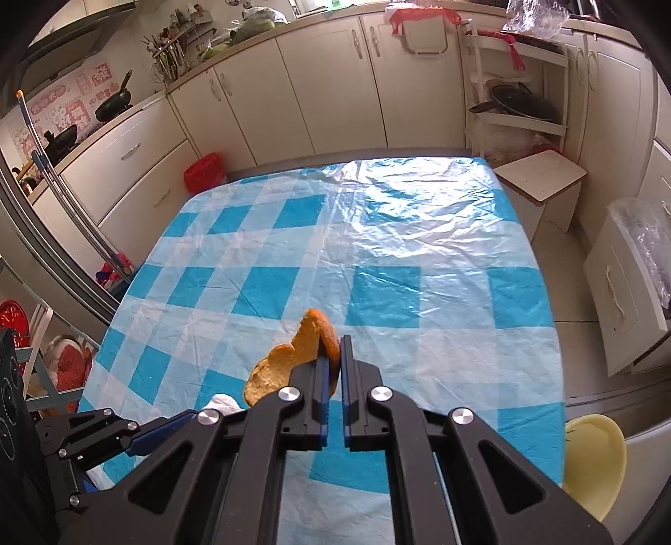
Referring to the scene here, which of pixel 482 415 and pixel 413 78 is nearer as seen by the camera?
pixel 482 415

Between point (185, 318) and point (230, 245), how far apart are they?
0.337 feet

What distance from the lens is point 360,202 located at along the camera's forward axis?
272 mm

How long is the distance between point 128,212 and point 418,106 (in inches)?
55.05

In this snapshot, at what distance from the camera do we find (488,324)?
6.12 inches

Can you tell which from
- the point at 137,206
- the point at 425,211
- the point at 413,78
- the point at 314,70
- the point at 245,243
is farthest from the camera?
the point at 137,206

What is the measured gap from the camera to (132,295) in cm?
28.5

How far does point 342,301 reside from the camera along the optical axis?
202 mm

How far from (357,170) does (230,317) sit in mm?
234

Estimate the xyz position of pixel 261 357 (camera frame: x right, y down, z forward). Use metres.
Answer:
(-0.057, 0.059, 0.188)

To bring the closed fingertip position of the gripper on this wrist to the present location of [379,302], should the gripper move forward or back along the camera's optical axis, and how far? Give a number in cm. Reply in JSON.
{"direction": "forward", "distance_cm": 6.3}

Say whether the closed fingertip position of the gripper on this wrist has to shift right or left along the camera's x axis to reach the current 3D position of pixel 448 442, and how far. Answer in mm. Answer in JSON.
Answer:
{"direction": "right", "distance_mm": 33}

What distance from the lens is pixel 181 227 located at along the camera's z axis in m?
0.352

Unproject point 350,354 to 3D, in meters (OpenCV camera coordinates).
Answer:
(0.006, 0.029, 0.100)

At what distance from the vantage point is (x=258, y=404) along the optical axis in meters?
0.072

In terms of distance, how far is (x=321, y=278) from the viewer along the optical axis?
22.1 cm

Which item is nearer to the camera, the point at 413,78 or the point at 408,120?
the point at 413,78

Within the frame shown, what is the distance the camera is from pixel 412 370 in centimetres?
15.4

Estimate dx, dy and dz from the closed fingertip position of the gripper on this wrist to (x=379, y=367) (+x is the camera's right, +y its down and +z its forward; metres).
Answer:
(0.028, 0.019, 0.032)

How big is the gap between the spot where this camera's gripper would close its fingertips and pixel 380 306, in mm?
71

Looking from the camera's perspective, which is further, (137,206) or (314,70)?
(137,206)

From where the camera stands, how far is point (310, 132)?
42.65 inches

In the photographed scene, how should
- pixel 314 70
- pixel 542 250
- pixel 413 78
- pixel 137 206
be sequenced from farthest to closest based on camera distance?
pixel 137 206
pixel 314 70
pixel 413 78
pixel 542 250

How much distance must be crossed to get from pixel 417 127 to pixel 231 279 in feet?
3.487

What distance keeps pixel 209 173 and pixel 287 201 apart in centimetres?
115.2

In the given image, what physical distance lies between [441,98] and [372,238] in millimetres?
982

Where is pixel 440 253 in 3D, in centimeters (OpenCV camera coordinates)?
(8.9, -2.4, 20.4)
